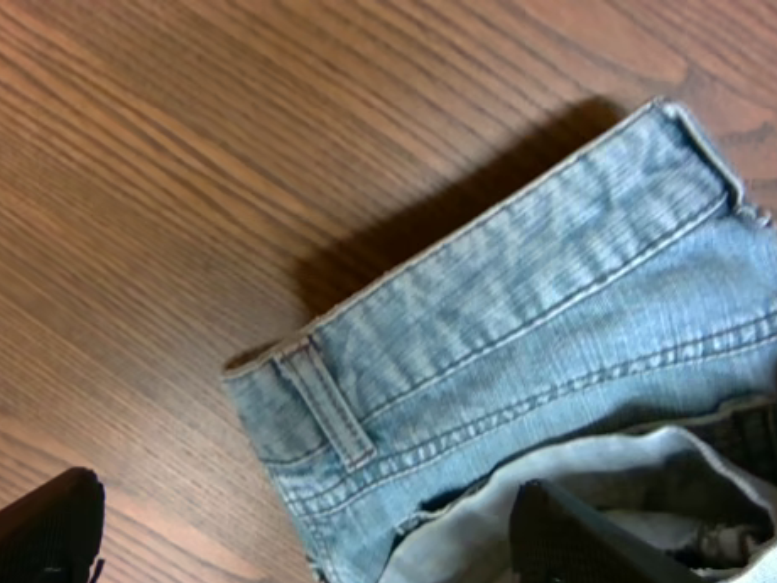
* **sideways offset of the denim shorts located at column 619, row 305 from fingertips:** right by 9.6cm
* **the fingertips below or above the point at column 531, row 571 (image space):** above
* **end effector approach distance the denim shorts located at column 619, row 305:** 8.2cm
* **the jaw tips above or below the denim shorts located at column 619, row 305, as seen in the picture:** below
